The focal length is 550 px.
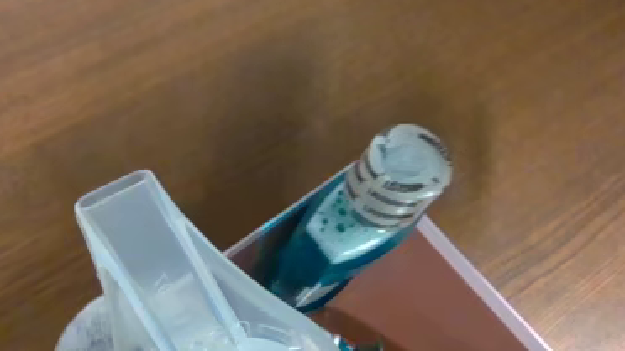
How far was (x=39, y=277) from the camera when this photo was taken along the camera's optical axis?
0.32 metres

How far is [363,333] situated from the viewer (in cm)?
35.1

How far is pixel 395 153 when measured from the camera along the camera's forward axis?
204 millimetres

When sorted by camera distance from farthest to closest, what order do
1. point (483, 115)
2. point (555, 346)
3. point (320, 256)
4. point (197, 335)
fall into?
point (483, 115)
point (555, 346)
point (320, 256)
point (197, 335)

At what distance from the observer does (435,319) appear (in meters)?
0.34

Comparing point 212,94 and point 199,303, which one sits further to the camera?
point 212,94

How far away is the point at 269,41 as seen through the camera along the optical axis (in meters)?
0.45

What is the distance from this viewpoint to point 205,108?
0.40 meters

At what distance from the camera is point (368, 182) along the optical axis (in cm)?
20.6

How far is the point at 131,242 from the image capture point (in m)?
0.08

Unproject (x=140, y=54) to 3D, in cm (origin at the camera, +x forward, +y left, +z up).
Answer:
(41.3, 13.4, 9.4)

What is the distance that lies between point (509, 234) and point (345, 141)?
5.37 inches

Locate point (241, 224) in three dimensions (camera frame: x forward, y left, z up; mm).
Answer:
(368, 49, -33)

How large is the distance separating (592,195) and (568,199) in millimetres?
22

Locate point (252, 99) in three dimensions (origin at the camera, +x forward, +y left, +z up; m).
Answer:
(0.416, 0.047, 0.058)

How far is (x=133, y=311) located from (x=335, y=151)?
338mm

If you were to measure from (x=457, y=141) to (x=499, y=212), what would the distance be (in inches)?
2.48

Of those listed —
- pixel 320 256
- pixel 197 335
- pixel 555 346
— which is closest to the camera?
pixel 197 335

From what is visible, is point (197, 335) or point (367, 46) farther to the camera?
point (367, 46)

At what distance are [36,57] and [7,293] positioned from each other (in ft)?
0.59

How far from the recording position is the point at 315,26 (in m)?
0.46

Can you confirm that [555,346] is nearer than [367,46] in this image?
Yes

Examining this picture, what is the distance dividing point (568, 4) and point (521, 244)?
26.7 centimetres
